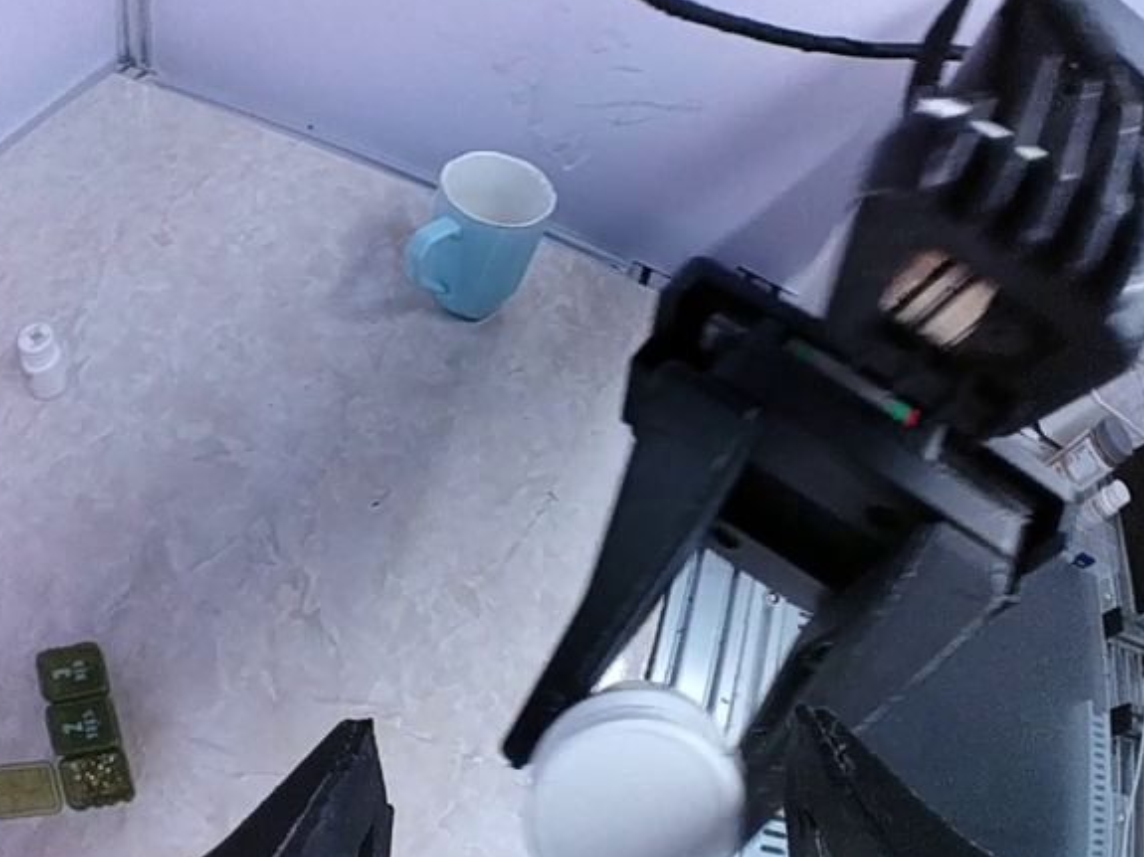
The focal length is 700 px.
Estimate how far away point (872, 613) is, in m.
0.108
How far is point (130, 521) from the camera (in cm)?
36.9
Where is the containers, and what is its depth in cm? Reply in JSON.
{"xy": [70, 726], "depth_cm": 27.1}
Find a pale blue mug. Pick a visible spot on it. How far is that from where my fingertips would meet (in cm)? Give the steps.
Where the fingertips would meet: pixel (585, 752), depth ≈ 9.4 cm
Pale blue mug: pixel (480, 229), depth ≈ 45.1 cm
Forward = object depth - fingertip depth = 45.1 - 9.4 = 35.7 cm
Right of the fingertips ≈ -6.5 cm
Down from the fingertips ≈ -16.6 cm
Total distance = sqrt(forward^2 + right^2 + down^2) = sqrt(35.7^2 + (-6.5)^2 + (-16.6)^2) = 39.9 cm
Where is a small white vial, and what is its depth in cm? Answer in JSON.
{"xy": [40, 356], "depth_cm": 36.0}
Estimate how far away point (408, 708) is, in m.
0.368
